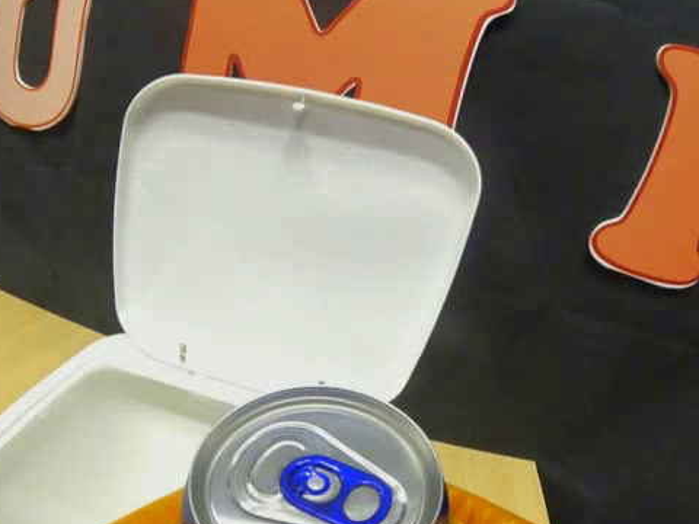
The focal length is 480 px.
How far off is the surface at 181,312 from whoever took this picture, in centimeters? Reply in plain English.
Measured from the camera, the surface at 181,312 is 27.0cm away.
What depth does the camera see the surface at 16,344 at, in centimeters? Reply in plain English.
The camera is separated from the surface at 16,344 by 59.9cm.
depth from camera for the surface at 26,360
Give it in centimeters. Reply in plain English.
The surface at 26,360 sits 57.0cm from the camera.
What is the depth value of the surface at 469,54, in centimeters? Reply in plain English.
Relative to the camera, the surface at 469,54 sits at a depth of 40.7cm.
Which one is closer up, the surface at 661,377 or the surface at 169,125? Reply in plain English.
The surface at 661,377 and the surface at 169,125 differ in depth, and the closer of them is the surface at 169,125.
